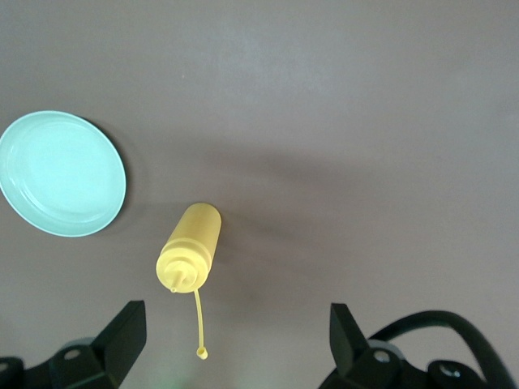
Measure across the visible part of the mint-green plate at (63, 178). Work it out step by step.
True span ≈ 19.9 cm
Opposite edges: (63, 113), (63, 235)
Apparent span = 235 − 113 = 122 px
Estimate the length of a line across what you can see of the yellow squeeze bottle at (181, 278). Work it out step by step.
True span ≈ 5.5 cm
Opposite edges: (157, 276), (205, 281)
Apparent span = √((205 − 157)² + (281 − 276)²) = 48 px
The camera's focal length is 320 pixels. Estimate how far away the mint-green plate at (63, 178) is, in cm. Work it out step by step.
Depth = focal length × true span ÷ apparent span = 320 × 19.9 ÷ 122 = 52.2 cm
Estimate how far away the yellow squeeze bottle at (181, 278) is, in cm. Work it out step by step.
Depth = focal length × true span ÷ apparent span = 320 × 5.5 ÷ 48 = 36.7 cm
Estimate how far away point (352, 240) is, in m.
0.535
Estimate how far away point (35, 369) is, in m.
0.106
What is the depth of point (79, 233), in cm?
51.5
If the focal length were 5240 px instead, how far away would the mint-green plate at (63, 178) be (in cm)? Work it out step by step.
Depth = focal length × true span ÷ apparent span = 5240 × 19.9 ÷ 122 = 854.7 cm
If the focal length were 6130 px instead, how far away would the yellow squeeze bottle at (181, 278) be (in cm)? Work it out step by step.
Depth = focal length × true span ÷ apparent span = 6130 × 5.5 ÷ 48 = 702.4 cm
